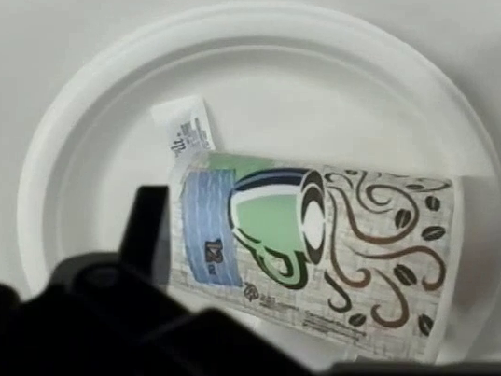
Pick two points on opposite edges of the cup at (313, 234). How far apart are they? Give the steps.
Actual span ≈ 6.6 cm
Opposite edges: (303, 331), (322, 164)
Span in pixels = √((322 - 303)² + (331 - 164)²) = 168 px
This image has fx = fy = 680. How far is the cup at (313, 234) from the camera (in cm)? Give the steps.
Depth = focal length · actual span / span in pixels = 680 · 6.6 / 168 = 26.7 cm
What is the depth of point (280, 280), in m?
0.258
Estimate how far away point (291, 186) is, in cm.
26.7
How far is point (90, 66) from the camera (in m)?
0.300
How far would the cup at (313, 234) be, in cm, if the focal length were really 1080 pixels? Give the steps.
Depth = focal length · actual span / span in pixels = 1080 · 6.6 / 168 = 42.4 cm
